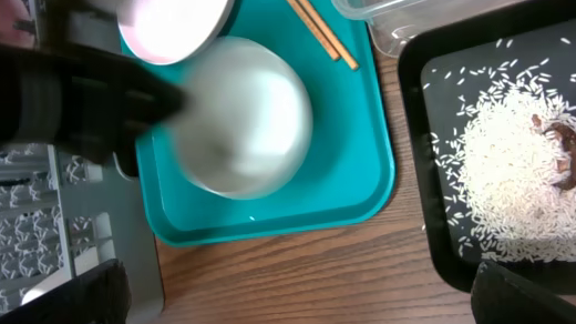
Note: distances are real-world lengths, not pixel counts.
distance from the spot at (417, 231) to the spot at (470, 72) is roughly 13.5 cm
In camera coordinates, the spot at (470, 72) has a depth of 27.0 cm.
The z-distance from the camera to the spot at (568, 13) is 23.0 cm.
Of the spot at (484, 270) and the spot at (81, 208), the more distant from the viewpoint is the spot at (81, 208).
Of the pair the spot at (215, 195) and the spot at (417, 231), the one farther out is the spot at (215, 195).
